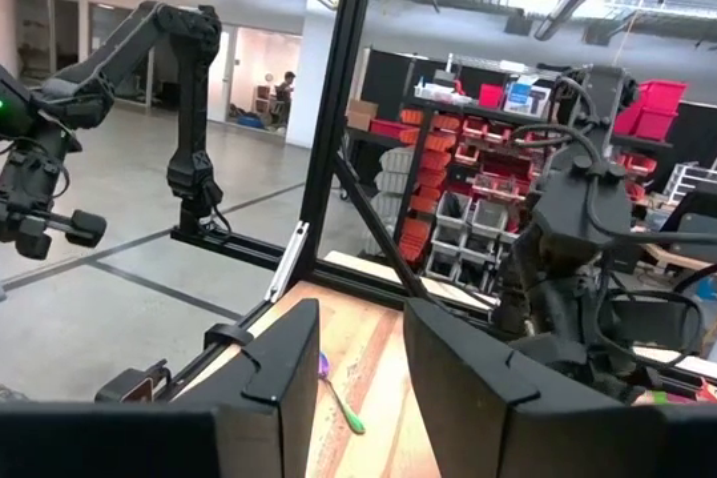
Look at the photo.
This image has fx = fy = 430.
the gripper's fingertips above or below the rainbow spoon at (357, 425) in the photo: above
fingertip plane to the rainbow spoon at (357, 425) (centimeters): 26
